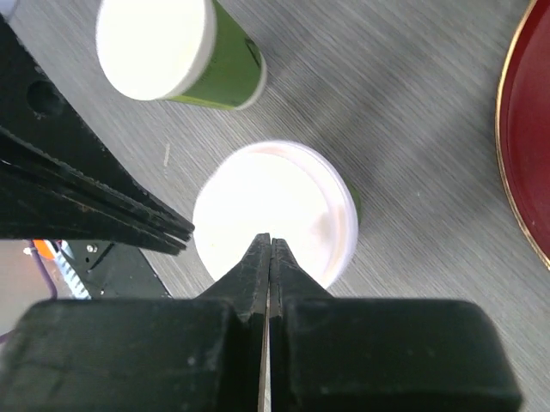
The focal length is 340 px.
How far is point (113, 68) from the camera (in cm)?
21.9
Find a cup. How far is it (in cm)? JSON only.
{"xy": [178, 51], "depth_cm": 19.7}
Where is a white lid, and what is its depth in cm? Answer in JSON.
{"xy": [153, 43], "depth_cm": 20.3}
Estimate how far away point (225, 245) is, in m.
0.178
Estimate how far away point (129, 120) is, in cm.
36.7
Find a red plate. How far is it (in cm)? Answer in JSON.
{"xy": [524, 89], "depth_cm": 21.2}
